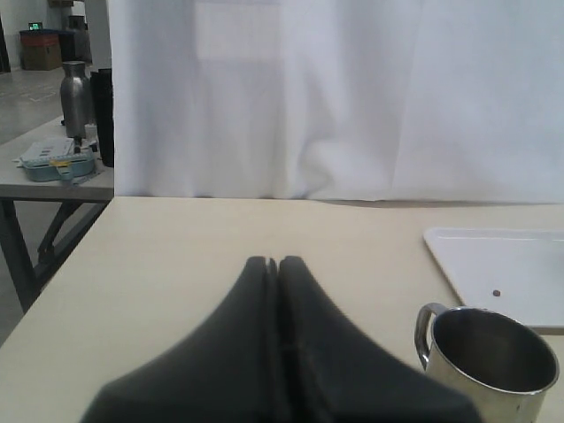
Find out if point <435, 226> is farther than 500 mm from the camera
Yes
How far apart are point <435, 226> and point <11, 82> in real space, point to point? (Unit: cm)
My estimate is 566.6 cm.
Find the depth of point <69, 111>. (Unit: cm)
103.2 cm, roughly.
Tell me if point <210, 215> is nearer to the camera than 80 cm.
Yes
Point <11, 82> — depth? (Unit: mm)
About 4988 mm from the camera.
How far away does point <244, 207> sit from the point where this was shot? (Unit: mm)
About 701 mm.
